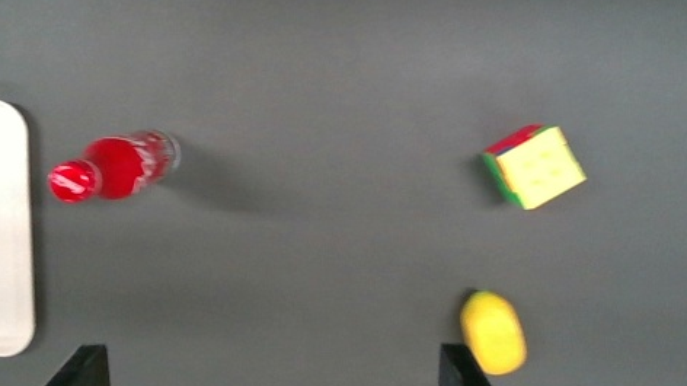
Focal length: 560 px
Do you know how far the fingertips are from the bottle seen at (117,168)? 288 mm
